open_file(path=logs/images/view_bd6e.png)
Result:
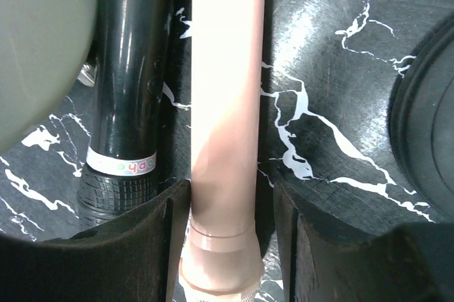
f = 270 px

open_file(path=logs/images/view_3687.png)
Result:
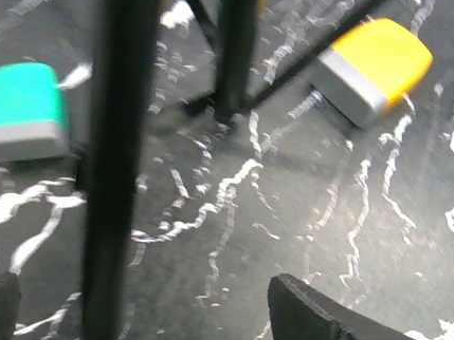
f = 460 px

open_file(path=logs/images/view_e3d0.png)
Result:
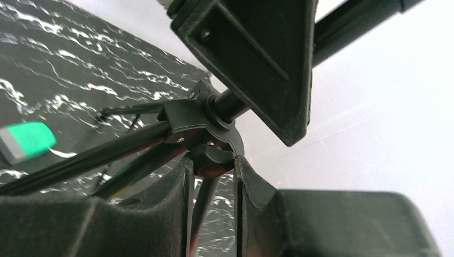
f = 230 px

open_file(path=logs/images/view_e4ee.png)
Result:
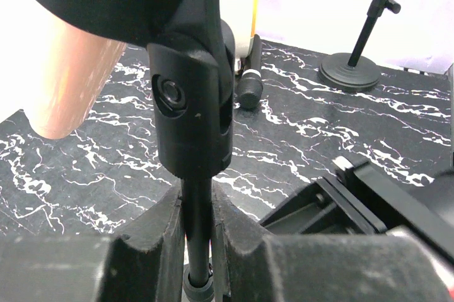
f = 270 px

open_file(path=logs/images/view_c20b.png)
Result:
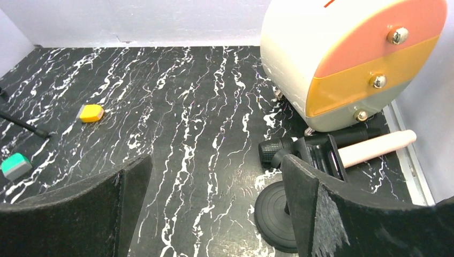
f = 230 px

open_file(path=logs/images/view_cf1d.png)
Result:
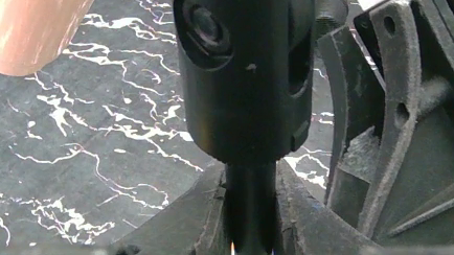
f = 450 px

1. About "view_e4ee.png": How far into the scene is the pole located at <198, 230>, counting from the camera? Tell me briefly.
Depth: 110mm.
